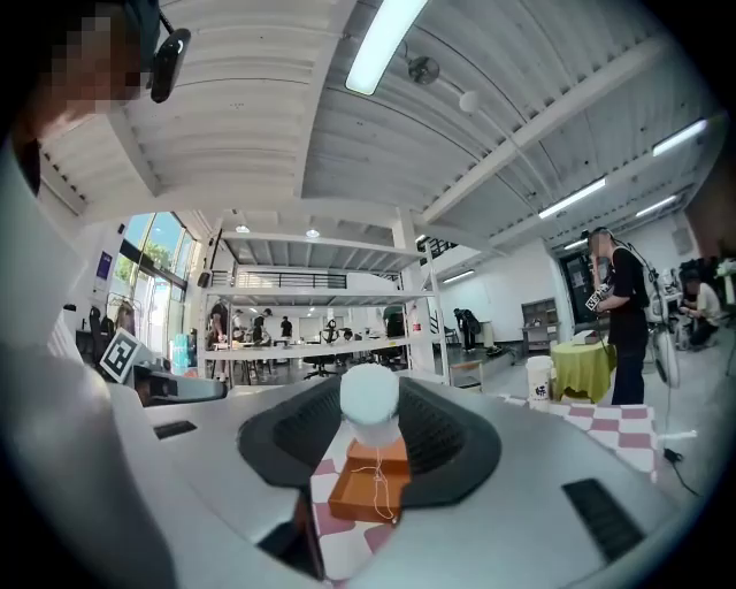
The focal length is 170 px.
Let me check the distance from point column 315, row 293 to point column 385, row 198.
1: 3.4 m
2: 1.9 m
2: 1.9 m
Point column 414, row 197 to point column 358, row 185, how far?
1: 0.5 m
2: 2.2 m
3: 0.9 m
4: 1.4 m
3: 0.9 m
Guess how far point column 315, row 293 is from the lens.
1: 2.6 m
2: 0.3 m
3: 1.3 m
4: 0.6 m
3: 1.3 m
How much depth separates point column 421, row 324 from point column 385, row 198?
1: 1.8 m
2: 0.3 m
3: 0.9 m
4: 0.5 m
4: 0.5 m
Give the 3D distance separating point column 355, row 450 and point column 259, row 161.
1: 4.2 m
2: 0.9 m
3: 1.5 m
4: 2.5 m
4: 2.5 m
